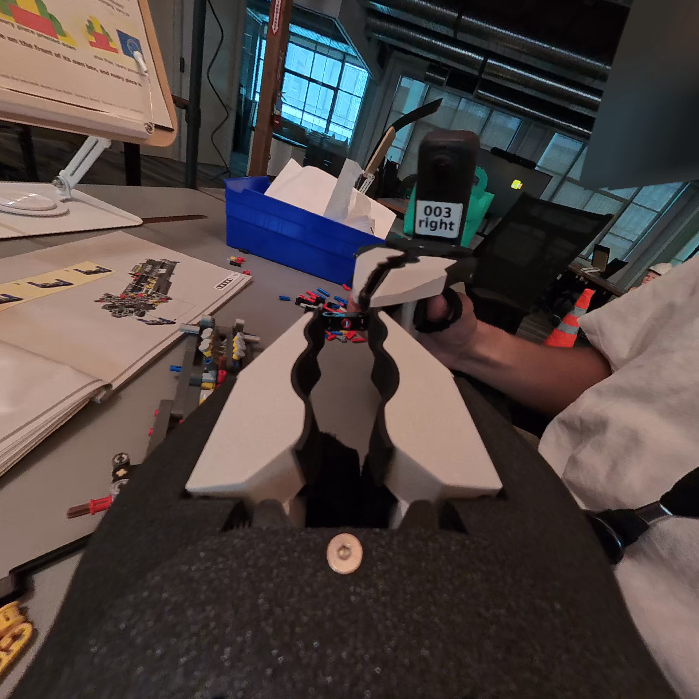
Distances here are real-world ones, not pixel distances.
Question: Please determine how far apart the point at x=553, y=261 and the point at x=153, y=159 are.
Answer: Roughly 4830 millimetres

Question: how far away is the point at x=176, y=110 from the point at x=404, y=8
Answer: Roughly 3475 millimetres

Question: Is the point at x=89, y=316 nearer to the camera than the point at x=28, y=171, or the other way round?
Answer: The point at x=89, y=316

Question: How far is the point at x=28, y=171 from the point at x=89, y=316?
Answer: Roughly 1409 millimetres

Question: Compared with the point at x=153, y=159, is the point at x=332, y=582 closer to the camera?
Answer: Yes

Question: Say the depth of the point at x=553, y=261.
Answer: Roughly 1068 millimetres

Question: From where this photo was taken, how far away is the point at x=176, y=110?
Answer: Roughly 4000 millimetres

